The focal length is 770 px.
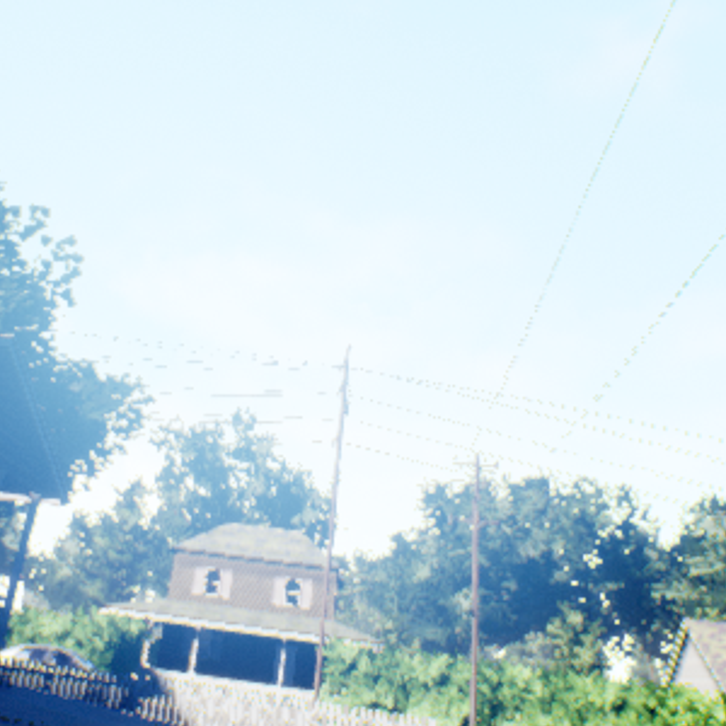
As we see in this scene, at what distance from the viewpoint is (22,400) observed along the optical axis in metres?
16.6

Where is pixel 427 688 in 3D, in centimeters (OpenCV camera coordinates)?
(244, 1400, 3609)

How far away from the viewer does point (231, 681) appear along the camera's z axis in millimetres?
44795

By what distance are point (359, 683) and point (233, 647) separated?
13369 mm

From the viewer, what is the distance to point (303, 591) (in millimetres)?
48986

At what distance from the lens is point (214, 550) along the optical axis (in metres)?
49.4

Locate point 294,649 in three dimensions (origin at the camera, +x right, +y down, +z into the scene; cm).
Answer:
(-454, 1682, 4795)

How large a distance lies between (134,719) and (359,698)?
810 inches

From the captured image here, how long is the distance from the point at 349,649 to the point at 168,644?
1678cm

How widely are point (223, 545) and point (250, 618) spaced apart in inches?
212

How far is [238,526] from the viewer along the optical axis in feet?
172

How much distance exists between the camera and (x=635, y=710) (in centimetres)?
3734

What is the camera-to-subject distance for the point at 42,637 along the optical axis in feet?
119

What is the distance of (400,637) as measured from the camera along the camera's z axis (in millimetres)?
74873

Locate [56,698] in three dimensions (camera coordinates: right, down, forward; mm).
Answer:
(-6690, 7115, 16759)

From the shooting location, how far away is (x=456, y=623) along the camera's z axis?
267 feet
